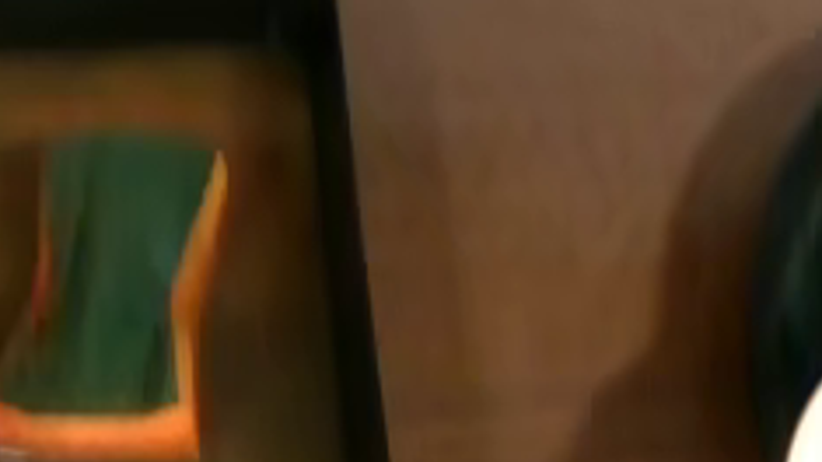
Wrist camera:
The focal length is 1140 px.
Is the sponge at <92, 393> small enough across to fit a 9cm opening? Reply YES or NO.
YES.

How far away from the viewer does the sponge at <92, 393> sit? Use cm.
The depth is 29.5cm.

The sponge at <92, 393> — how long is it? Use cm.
It's about 9.6cm long.

